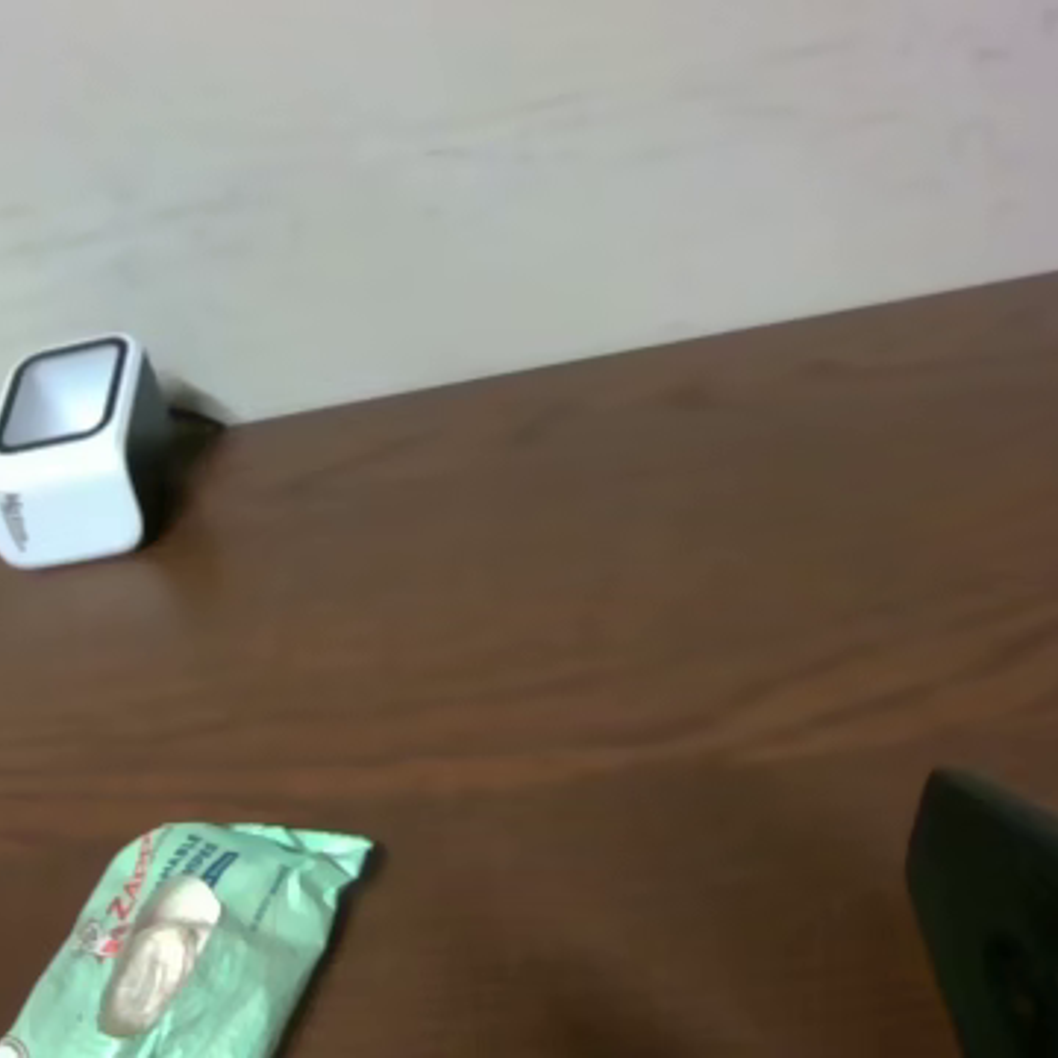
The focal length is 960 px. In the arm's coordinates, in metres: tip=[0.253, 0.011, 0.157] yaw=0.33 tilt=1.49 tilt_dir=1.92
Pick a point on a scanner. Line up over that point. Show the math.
Scanner: pixel (72, 451)
Where the gripper would land: below the picture
Offset right in the picture ≈ -0.203 m
Offset up in the picture ≈ 0.382 m
Picture right, in the arm's axes = (cos(yaw), sin(yaw)) = (cos(0.33), sin(0.33)) = (0.946, 0.324)
Picture up, in the arm's axes = (-sin(yaw), cos(yaw)) = (-0.324, 0.946)
Move = offset right × picture right + offset up × picture up = -0.203 × (0.946, 0.324) + 0.382 × (-0.324, 0.946) = (-0.316, 0.296) m
New position = tip + move = (0.253, 0.011) + (-0.316, 0.296) = (-0.063, 0.307) m
Length of the move = √((-0.316)² + 0.296²) = 0.433 m
Lined up before the move (within 0.02 m)? 0.433 ≥ 0.02, so no
